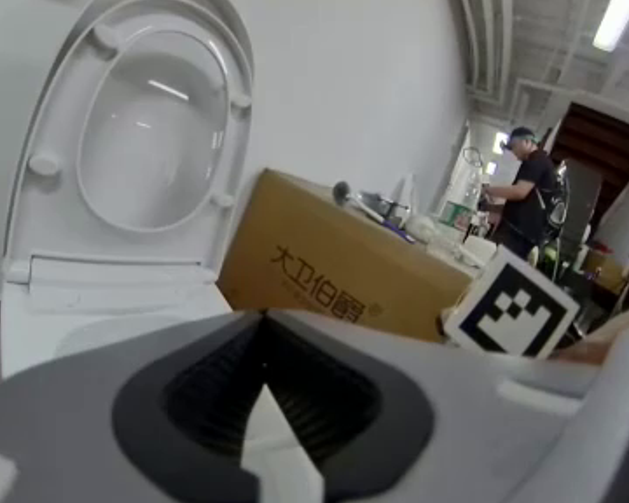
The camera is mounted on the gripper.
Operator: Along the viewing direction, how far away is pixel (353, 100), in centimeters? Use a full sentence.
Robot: From the lens, pixel (353, 100) is about 112.4 cm away.
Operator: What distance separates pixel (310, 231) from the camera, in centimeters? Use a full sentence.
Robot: Measured from the camera, pixel (310, 231) is 79.7 cm away.
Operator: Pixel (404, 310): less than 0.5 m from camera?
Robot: nope
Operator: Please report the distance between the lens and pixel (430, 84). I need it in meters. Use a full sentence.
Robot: From the viewpoint of this photo, pixel (430, 84) is 1.785 m away.
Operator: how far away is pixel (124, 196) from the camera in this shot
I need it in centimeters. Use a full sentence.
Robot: The distance from the camera to pixel (124, 196) is 35.8 cm.
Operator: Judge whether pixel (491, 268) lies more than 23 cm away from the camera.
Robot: nope
